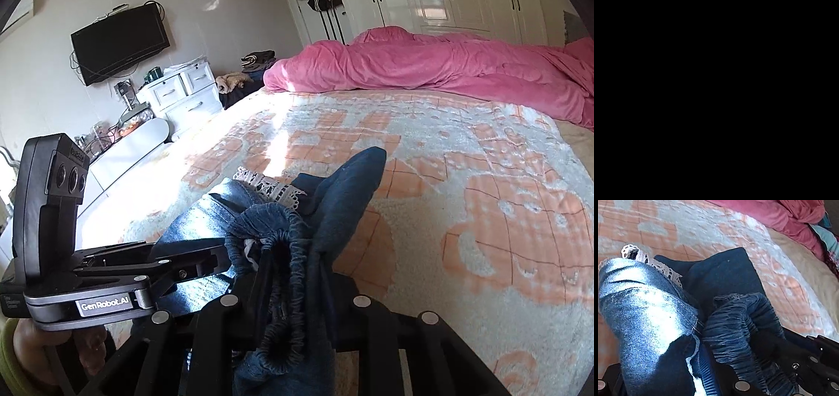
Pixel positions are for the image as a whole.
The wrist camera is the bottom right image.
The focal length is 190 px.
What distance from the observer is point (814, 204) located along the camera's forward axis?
99.0cm

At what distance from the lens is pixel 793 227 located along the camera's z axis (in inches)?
37.52

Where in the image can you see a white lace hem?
(660, 265)

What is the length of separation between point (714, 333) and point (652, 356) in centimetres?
5.0

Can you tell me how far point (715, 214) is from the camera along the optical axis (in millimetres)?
578

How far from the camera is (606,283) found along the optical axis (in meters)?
0.11

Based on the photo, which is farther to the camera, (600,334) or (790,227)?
(790,227)

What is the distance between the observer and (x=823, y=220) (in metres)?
1.32

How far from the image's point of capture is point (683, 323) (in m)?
0.11

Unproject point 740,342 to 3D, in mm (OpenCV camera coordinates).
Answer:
(16, 31, 133)

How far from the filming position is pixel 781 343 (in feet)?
0.43

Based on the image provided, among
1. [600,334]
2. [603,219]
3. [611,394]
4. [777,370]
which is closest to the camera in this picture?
[611,394]

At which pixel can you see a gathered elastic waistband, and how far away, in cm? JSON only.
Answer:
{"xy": [741, 328], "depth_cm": 13.7}

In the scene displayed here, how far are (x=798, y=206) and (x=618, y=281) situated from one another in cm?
112.8

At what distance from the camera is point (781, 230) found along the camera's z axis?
914mm

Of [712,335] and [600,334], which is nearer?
[712,335]

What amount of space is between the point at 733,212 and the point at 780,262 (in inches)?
9.72

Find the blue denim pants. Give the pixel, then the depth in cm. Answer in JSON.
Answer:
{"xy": [650, 328], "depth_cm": 9.8}

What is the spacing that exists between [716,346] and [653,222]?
1.069 feet

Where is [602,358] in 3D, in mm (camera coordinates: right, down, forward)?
(-105, 57, 149)
